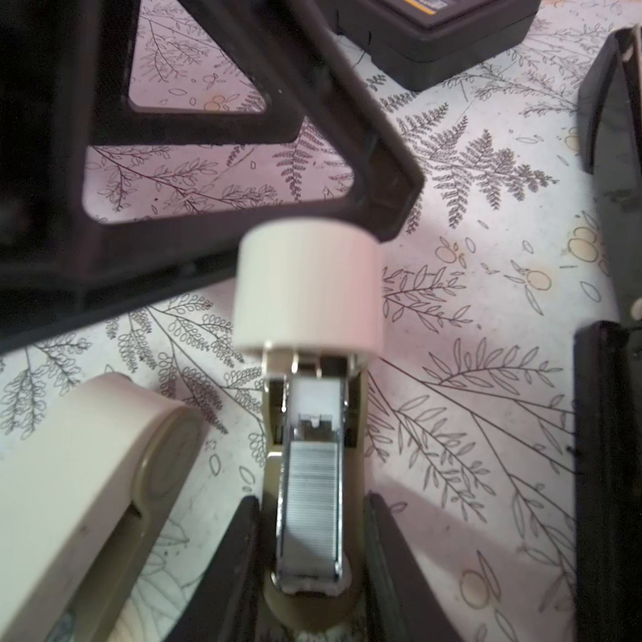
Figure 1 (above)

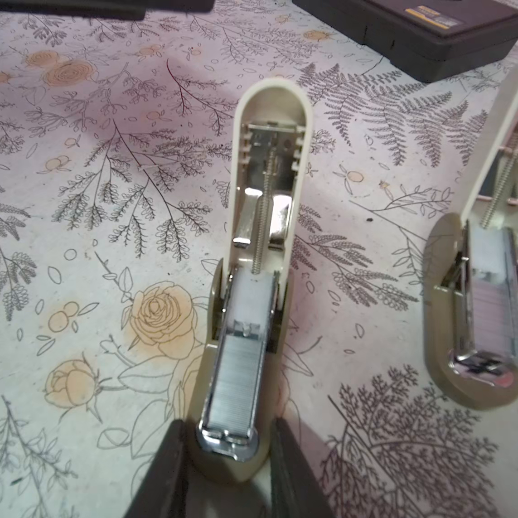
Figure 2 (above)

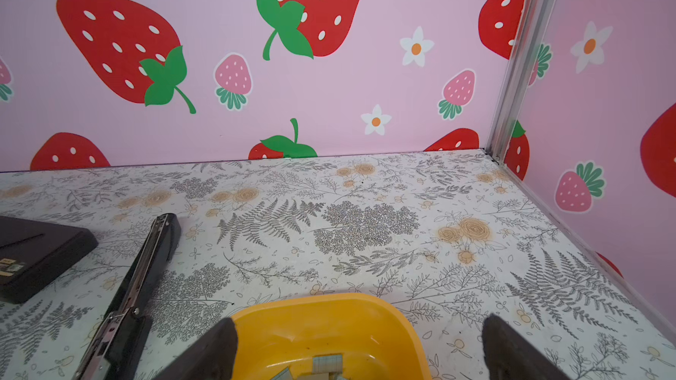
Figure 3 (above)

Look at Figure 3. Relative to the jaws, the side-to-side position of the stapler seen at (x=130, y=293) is 231mm to the left.
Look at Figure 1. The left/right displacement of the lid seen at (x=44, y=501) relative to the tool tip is 53mm to the left.
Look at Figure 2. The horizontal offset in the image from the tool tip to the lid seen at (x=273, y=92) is 13mm to the right.
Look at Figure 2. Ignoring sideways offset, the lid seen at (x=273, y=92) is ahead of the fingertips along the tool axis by 30mm.
